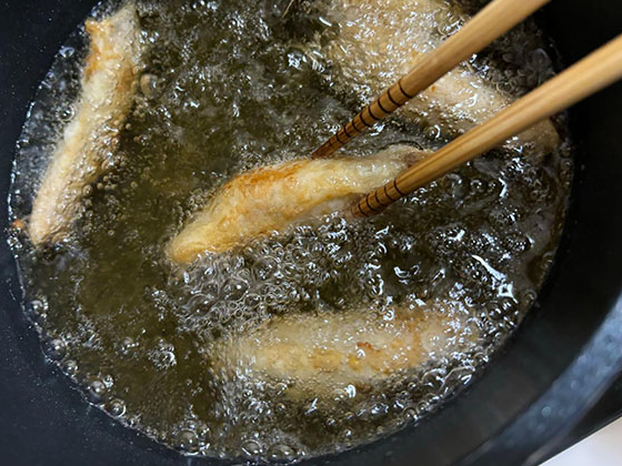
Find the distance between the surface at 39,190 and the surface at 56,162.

approx. 1.2cm

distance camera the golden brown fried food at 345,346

approx. 31.6cm

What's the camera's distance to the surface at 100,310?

approx. 33.9cm

